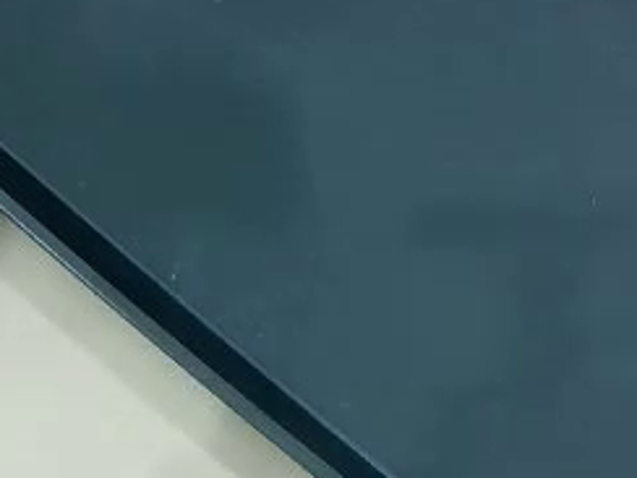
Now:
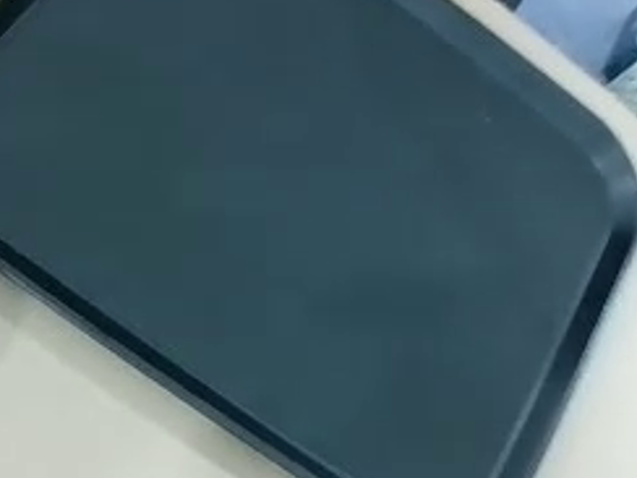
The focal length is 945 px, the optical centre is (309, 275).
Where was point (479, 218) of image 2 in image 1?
out of view
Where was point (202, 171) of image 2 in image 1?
[315, 50]
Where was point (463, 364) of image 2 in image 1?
out of view
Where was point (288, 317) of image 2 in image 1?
[428, 293]
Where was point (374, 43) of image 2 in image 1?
out of view
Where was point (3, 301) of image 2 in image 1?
out of view
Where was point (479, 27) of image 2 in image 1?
out of view
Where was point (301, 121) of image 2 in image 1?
out of view
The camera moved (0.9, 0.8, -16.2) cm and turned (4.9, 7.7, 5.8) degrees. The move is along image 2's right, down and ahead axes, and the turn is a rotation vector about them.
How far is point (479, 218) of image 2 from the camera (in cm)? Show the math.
Match in image 1: out of view, so can't triangulate
Depth: about 48.6 cm
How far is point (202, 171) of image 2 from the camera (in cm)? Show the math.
Match in image 1: (315, 50)
Lens distortion: small
Without the rotation = (315, 50) rotated by (-4.9, -7.7, -5.8) degrees = (170, 139)
Disparity in x = 170 - 202 = -32 px
Pixels from centre = 170 - 309 = -139 px
Depth = (focal length * move right - pixels from centre * move ahead) / disparity = (945 * 0.9 - (-139) * (-16.2)) / (-32) = (850.5 - 2251.8) / (-32) = -1401.3 / (-32) = 43.8 cm
